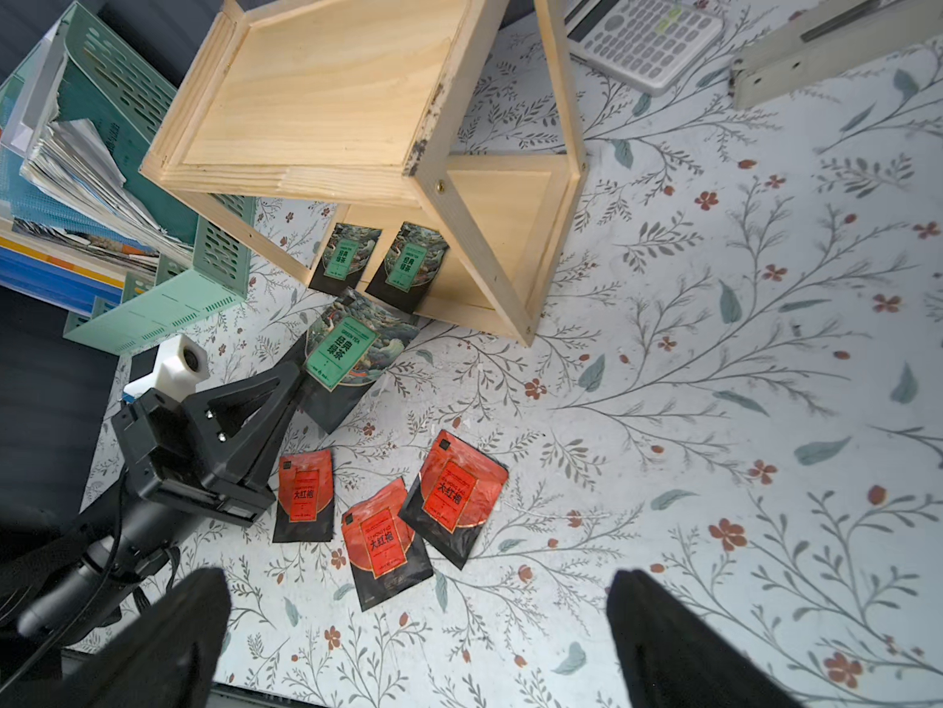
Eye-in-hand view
Is the green bag @ (345, 354) rightward of where the gripper currently is? Return a boolean.
Answer: false
What is the distance between the camera and the green bag @ (345, 354)?
Answer: approx. 11.0 inches
